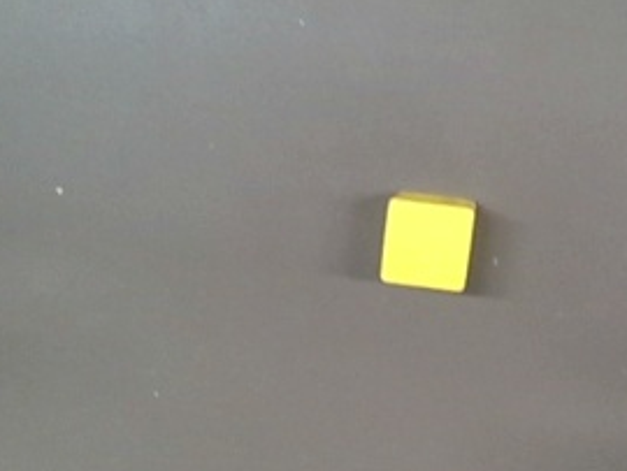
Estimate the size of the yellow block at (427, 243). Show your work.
Actual size ≈ 5.4 cm
Opposite edges: (422, 286), (433, 196)
Size in pixels = √((433 - 422)² + (286 - 196)²) = 91 px
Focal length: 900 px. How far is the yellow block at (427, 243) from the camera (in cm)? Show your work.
Distance = focal length · actual size / size in pixels = 900 · 5.4 / 91 = 53.4 cm
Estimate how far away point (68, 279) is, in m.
0.588
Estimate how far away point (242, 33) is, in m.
0.555
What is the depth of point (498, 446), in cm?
58.9
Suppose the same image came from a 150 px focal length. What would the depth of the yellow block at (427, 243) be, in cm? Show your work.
Distance = focal length · actual size / size in pixels = 150 · 5.4 / 91 = 8.9 cm
